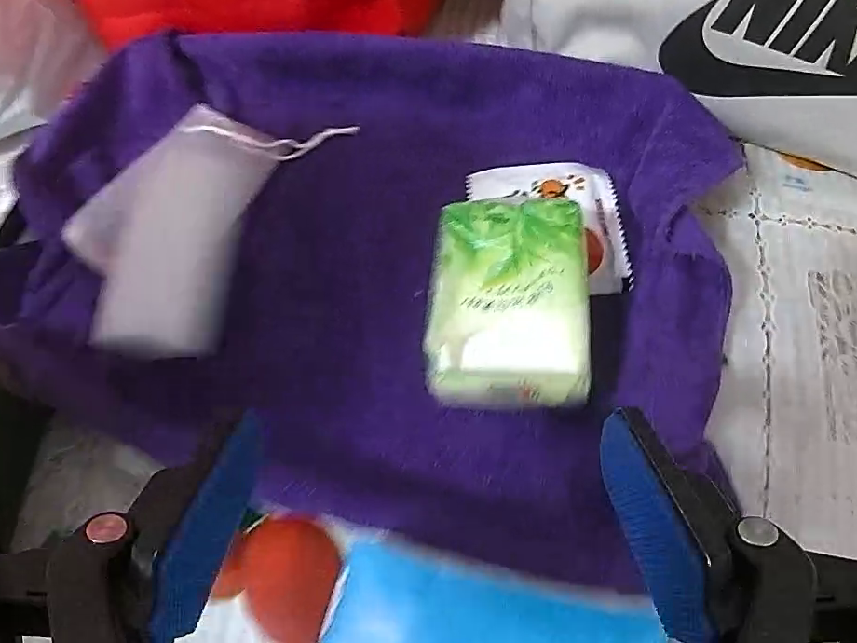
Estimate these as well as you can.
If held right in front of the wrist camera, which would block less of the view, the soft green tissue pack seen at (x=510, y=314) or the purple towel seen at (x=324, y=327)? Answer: the soft green tissue pack
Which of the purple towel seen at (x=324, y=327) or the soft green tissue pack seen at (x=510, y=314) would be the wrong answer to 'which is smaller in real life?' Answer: the purple towel
